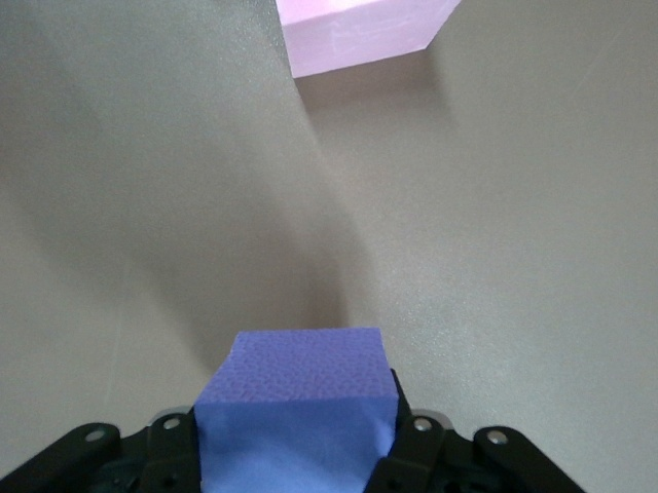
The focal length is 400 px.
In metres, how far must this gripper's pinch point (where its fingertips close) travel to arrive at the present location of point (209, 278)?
0.077

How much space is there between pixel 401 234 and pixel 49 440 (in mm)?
210

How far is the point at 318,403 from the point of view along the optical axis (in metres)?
0.113

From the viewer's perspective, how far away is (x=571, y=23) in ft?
0.603

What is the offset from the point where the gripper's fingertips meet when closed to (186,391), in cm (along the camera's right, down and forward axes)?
(-6.5, 1.0, 4.0)

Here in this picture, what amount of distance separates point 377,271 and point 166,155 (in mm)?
116

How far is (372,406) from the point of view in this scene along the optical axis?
0.372 feet

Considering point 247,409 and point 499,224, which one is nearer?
point 247,409

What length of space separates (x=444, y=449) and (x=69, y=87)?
0.212 m

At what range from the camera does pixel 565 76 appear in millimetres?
187

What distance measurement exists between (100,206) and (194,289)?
2.34 inches

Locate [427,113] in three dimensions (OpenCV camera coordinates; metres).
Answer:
(0.045, -0.065, 0.188)

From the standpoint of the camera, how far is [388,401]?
114 millimetres

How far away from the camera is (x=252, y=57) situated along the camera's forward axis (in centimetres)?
18.2

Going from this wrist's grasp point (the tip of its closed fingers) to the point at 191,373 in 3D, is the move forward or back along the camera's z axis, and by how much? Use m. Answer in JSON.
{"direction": "forward", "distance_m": 0.039}

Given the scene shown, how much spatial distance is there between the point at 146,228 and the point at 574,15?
225 mm

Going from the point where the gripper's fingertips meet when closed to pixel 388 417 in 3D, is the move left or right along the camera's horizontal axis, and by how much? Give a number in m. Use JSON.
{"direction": "right", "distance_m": 0.026}

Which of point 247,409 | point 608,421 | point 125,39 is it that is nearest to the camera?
point 247,409

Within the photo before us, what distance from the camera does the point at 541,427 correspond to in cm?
21.3

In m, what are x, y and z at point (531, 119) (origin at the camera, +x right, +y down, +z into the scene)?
(0.095, -0.063, 0.189)

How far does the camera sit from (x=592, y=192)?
19.5 cm

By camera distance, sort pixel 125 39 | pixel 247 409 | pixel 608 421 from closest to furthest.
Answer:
1. pixel 247 409
2. pixel 125 39
3. pixel 608 421

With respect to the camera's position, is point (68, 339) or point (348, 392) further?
point (68, 339)

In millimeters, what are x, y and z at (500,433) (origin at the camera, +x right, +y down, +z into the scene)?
(45, 49, 105)

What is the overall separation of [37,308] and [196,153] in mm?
111

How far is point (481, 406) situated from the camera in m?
0.210
